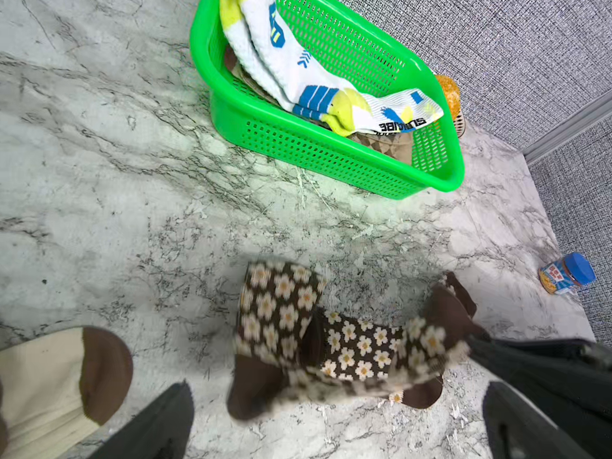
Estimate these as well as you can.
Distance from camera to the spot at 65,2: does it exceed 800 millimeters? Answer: no
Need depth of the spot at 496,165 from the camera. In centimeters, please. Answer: Approximately 69.3 centimeters.
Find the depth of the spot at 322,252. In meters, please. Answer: 0.365 meters.
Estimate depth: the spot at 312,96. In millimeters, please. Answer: I'd estimate 390 millimeters.
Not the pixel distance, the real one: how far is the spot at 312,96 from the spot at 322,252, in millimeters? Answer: I'd say 190 millimeters.
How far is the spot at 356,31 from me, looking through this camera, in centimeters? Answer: Looks like 45.6 centimeters.
